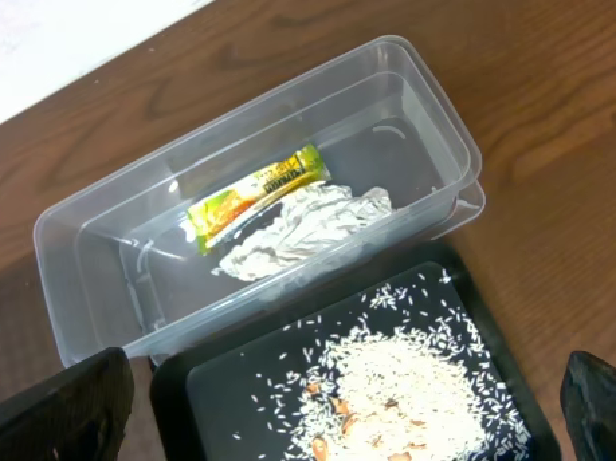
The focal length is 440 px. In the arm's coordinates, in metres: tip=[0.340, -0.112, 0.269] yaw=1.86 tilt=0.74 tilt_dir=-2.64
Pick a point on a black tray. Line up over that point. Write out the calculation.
Black tray: at (206, 383)
Going straight down, the gripper lands at: (404, 366)
Offset right in the image ≈ -0.171 m
Offset up in the image ≈ -0.017 m
Image right, in the arm's axes = (cos(yaw), sin(yaw)) = (cos(1.86), sin(1.86)) = (-0.285, 0.958)
Image up, in the arm's axes = (-sin(yaw), cos(yaw)) = (-0.958, -0.285)
Move = offset right × image right + offset up × image up = -0.171 × (-0.285, 0.958) + (-0.017) × (-0.958, -0.285) = (0.065, -0.159) m
Goal = tip + move = (0.340, -0.112) + (0.065, -0.159) = (0.405, -0.271) m
Length of the move = √(0.065² + (-0.159)²) = 0.172 m
Lined up before moving (within 0.02 m)? 0.172 ≥ 0.02, so no
